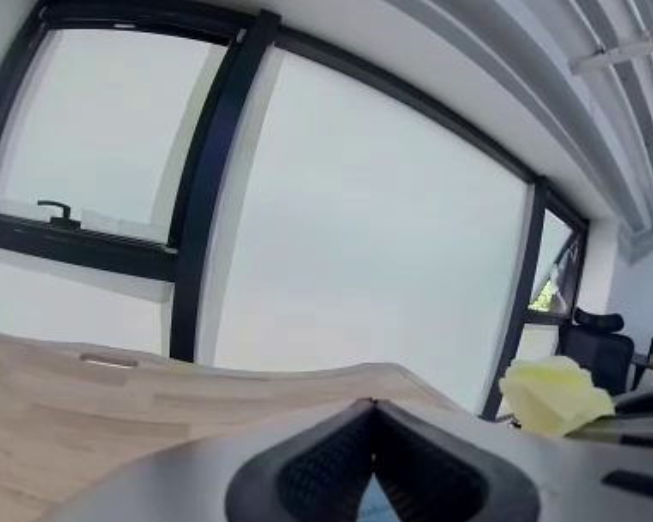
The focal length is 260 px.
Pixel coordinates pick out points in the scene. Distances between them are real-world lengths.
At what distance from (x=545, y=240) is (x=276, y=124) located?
6.623 feet

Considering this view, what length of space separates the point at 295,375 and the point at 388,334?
2.161 feet

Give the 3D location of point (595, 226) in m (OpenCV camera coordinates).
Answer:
(2.270, -0.336, 1.507)

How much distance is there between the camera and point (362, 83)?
0.958 meters

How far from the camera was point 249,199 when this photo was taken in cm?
88.3

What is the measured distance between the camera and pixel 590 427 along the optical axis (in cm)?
9.4

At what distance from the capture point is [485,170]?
3.962 ft

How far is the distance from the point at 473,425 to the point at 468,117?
136.8 centimetres

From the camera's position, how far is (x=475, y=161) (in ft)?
3.874

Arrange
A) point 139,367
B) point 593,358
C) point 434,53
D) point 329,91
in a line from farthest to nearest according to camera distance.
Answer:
point 593,358 > point 329,91 > point 434,53 > point 139,367

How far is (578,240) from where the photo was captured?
5.262 feet

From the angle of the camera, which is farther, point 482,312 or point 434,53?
point 482,312

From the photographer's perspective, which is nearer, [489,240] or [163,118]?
[163,118]

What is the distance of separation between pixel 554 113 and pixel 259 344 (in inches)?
69.77

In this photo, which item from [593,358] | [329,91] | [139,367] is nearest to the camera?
[139,367]

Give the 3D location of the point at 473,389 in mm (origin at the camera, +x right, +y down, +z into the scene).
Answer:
(894, 803, 1326)

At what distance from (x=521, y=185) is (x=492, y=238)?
46.5 cm

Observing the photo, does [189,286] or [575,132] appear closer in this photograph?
[189,286]

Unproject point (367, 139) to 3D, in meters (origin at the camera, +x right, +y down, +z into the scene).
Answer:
(0.155, -0.496, 0.991)

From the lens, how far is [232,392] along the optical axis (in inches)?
16.67

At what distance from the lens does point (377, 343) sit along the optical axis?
107.8 centimetres

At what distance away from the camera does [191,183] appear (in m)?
0.733

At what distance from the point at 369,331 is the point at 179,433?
862 millimetres
